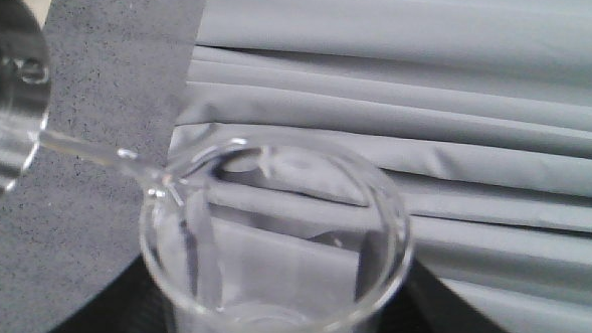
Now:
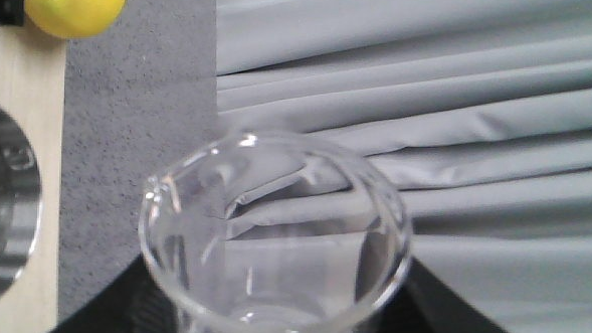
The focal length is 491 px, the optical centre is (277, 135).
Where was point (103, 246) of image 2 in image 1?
[42, 185]
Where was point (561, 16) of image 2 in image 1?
[530, 80]
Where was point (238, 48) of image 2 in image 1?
[224, 24]
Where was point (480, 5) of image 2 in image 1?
[462, 49]
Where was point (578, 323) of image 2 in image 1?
out of view
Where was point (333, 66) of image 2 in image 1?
[311, 67]
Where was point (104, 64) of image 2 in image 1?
[90, 1]
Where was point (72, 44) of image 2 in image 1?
out of view
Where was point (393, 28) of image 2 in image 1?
[377, 47]
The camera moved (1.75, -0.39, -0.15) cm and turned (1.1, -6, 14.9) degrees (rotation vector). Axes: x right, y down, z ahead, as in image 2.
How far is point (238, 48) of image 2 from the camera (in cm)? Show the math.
Same point in image 1: (224, 24)
Lens distortion: small
With the camera's turn undone = (224, 24) rotated by (-1.1, 6, -14.9) degrees = (250, 45)
Disparity in x = 250 - 238 = 12 px
Pixels from centre = 250 - 277 = -27 px
Depth = (focal length × move right - pixels from centre × move ahead) / disparity = (491 × 1.75 - (-27) × (-0.15)) / 12 = (859.25 - 4.05) / 12 = 855.2 / 12 = 71.3 cm
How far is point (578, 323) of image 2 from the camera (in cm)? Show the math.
Same point in image 1: out of view, so can't triangulate
Depth by eye ≈ 56.6 cm
